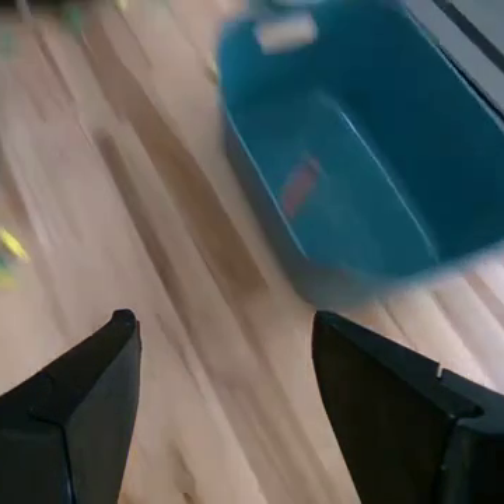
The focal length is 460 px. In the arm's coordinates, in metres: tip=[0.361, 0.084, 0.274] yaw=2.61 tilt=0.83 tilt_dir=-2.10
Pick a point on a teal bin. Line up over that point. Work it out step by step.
Teal bin: at (392, 182)
Spot straight below the gripper: (203, 435)
Offset right in the picture ≈ 0.199 m
Offset up in the picture ≈ 0.243 m
Picture right, in the arm's axes = (cos(yaw), sin(yaw)) = (cos(2.61), sin(2.61)) = (-0.862, 0.507)
Picture up, in the arm's axes = (-sin(yaw), cos(yaw)) = (-0.507, -0.862)
Move = offset right × picture right + offset up × picture up = 0.199 × (-0.862, 0.507) + 0.243 × (-0.507, -0.862) = (-0.295, -0.109) m
Goal = tip + move = (0.361, 0.084) + (-0.295, -0.109) = (0.066, -0.025) m
Distance to move = √((-0.295)² + (-0.109)²) = 0.314 m
Lined up before the move (within 0.02 m)? 0.314 ≥ 0.02, so no
